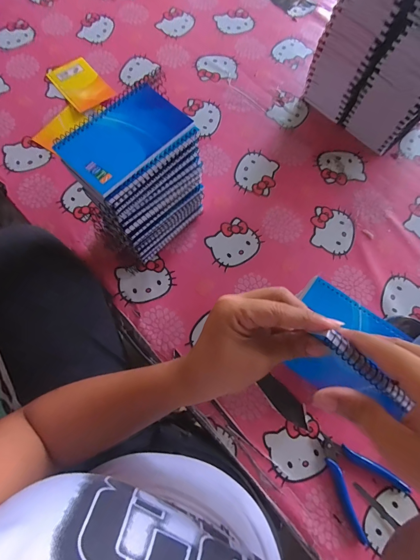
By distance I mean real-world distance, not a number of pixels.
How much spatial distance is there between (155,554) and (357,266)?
45.3cm

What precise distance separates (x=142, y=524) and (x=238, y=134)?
0.58 m

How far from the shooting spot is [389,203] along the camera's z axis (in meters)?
0.54

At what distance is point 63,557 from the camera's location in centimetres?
16.2

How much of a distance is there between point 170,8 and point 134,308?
2.183 feet

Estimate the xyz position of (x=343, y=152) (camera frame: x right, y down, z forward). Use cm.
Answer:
(24.4, -23.3, 57.1)

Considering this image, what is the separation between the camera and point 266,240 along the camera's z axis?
20.08 inches

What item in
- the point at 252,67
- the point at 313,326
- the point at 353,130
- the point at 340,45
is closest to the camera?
the point at 313,326

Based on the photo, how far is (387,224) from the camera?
0.53 meters

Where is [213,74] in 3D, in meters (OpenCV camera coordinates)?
(0.006, -0.407, 0.622)

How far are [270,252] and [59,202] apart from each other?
35.9cm

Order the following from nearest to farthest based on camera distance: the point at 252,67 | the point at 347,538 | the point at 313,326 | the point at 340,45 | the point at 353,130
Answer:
1. the point at 313,326
2. the point at 347,538
3. the point at 340,45
4. the point at 353,130
5. the point at 252,67

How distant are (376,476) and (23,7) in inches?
41.58

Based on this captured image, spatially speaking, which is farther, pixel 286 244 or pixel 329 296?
pixel 286 244

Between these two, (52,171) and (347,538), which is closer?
(347,538)

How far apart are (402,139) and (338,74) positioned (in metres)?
0.17

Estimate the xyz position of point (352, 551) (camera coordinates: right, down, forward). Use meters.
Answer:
(0.170, 0.325, 0.374)

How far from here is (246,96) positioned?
607 millimetres

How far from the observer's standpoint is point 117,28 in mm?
655

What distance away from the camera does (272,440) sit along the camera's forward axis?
41.5 cm

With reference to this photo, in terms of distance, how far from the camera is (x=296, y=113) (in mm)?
596

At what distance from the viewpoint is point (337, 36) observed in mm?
492

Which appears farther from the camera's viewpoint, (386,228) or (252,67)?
(252,67)
